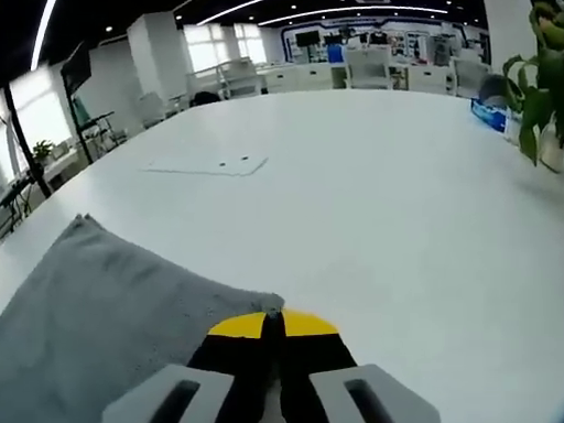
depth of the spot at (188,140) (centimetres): 50.0
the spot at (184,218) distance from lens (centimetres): 23.9
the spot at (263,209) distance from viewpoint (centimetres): 22.7
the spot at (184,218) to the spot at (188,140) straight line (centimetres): 33.4
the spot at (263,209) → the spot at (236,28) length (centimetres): 724.8
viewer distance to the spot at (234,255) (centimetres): 18.4
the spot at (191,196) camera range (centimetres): 27.6
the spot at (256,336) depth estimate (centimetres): 8.5
